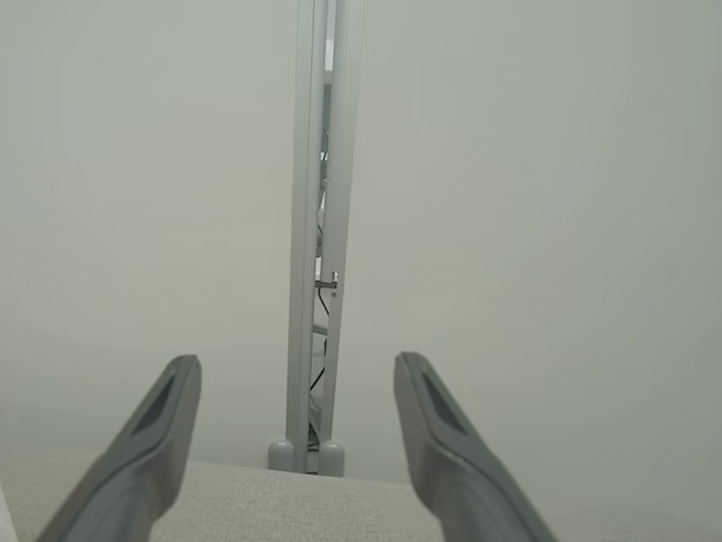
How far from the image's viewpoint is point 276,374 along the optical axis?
0.693m

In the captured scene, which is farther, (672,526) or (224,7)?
(224,7)

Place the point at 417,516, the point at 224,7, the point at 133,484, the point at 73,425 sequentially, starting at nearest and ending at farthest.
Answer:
the point at 133,484
the point at 417,516
the point at 224,7
the point at 73,425

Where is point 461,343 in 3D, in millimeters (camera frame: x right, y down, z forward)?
(137, 102, 698)

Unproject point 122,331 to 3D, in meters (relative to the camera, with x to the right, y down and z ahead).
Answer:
(-0.351, 0.090, 0.666)

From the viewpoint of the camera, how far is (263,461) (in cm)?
71.6

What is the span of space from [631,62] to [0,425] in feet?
3.357

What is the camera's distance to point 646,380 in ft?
2.334

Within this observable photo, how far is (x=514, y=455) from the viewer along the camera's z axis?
2.384ft

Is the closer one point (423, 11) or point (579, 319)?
point (423, 11)

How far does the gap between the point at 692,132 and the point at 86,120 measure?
2.549 ft

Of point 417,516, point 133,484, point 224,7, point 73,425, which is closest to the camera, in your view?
point 133,484

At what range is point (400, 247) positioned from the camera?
2.200ft

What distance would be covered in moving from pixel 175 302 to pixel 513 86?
530mm

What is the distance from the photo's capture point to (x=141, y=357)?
0.674m

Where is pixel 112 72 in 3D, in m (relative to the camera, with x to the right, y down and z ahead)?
(-0.329, -0.265, 0.604)

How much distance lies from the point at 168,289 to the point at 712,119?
0.733 metres

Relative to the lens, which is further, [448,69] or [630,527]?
[448,69]

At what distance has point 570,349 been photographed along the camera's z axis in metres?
0.701

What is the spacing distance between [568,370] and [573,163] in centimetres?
27.9

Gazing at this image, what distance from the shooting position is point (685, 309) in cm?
69.3

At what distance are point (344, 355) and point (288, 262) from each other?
157 millimetres

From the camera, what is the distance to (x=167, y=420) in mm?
81
